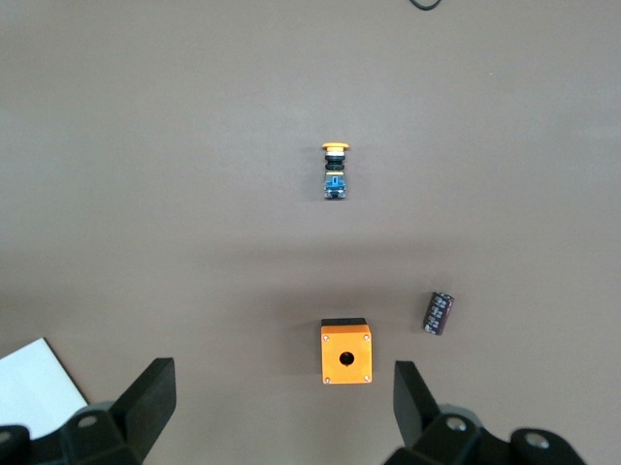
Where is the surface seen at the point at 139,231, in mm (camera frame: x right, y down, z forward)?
(-273, -5, 587)

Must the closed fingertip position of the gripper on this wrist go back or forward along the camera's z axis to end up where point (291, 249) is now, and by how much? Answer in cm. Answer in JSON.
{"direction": "forward", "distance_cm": 42.4}

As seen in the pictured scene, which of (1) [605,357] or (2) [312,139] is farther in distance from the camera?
(1) [605,357]

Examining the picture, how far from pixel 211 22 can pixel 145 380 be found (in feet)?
1.82

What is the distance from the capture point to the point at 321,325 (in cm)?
59.0

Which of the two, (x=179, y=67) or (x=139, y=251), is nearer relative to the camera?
(x=179, y=67)

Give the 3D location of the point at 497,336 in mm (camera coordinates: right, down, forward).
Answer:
(298, 166, 603)

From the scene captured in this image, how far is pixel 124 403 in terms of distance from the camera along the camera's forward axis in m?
0.12

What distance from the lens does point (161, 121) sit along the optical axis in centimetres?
56.3

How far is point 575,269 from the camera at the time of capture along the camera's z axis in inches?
23.10

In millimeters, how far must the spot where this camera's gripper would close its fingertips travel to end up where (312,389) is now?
499

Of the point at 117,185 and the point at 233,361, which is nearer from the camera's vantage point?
the point at 117,185

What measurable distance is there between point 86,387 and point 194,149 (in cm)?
44.1

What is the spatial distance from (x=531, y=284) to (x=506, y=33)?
38.1 cm

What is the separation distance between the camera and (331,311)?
60.1 cm

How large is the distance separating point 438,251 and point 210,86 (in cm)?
42.7

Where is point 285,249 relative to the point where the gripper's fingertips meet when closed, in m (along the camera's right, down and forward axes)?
(-0.032, -0.036, 0.424)

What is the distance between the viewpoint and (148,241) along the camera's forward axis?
58.9 centimetres

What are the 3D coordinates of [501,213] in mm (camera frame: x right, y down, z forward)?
(290, -32, 576)

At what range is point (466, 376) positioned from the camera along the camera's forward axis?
24.17 inches

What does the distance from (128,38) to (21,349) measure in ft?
1.62

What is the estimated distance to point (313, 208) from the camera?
1.899 ft

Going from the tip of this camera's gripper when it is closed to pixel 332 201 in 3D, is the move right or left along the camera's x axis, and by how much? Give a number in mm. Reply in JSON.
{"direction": "right", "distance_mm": 40}

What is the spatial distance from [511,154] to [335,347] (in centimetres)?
39.2

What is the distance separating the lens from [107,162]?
1.879ft
